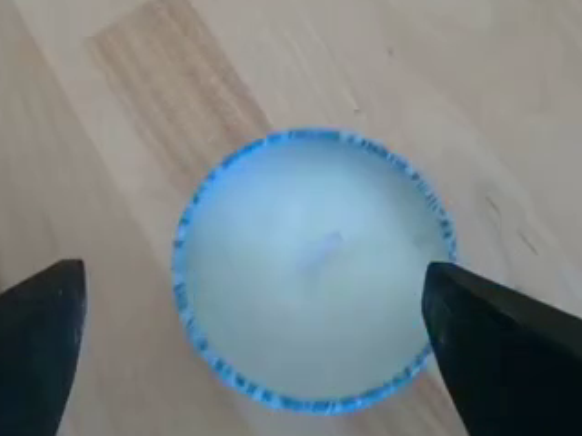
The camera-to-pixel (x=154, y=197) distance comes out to 6.5 inches.
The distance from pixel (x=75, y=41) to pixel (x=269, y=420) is 4.8 inches.
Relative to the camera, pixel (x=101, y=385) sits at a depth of 6.2 inches.
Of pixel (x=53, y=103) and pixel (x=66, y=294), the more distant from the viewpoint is pixel (x=53, y=103).
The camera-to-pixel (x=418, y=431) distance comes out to 6.1 inches.
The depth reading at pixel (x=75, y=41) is 6.8 inches.
